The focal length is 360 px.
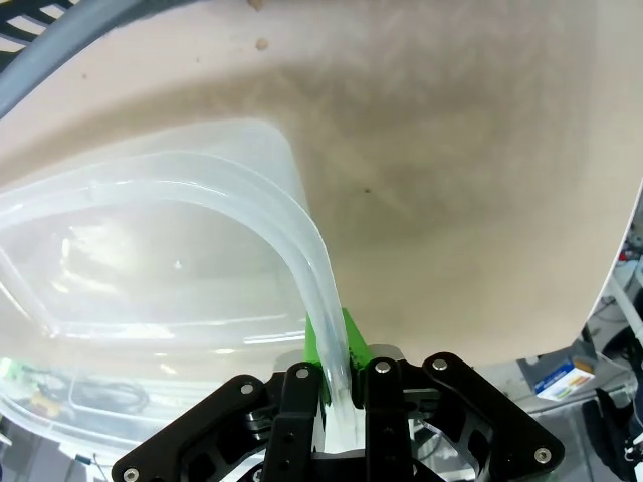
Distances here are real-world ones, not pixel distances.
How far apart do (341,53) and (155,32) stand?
0.09 metres

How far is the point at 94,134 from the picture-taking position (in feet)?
0.54

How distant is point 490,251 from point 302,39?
0.16 metres

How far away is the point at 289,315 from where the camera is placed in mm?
228

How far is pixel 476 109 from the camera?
0.15 m

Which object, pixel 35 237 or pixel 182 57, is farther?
pixel 35 237

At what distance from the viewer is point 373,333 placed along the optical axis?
25.8 centimetres

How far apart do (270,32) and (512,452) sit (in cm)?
17.0

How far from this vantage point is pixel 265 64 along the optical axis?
0.14m

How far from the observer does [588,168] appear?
0.541 ft

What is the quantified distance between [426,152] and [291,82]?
7.2 cm

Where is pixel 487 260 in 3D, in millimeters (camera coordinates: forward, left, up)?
(210, -102, -7)

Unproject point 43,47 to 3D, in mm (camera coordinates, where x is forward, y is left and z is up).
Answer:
(130, 146, 106)

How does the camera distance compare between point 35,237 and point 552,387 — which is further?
point 552,387

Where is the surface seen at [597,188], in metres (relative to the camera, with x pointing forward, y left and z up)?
(0.172, -0.164, 0.036)

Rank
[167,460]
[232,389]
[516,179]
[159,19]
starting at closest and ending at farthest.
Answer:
1. [167,460]
2. [232,389]
3. [159,19]
4. [516,179]

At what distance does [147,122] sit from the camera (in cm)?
16.2

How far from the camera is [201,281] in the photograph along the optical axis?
21.6 cm

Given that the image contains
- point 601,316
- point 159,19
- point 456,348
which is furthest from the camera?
point 601,316

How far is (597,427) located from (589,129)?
2.50m

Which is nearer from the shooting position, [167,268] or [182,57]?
[182,57]

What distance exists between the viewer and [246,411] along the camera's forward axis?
0.319 ft

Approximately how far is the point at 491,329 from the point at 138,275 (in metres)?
0.25
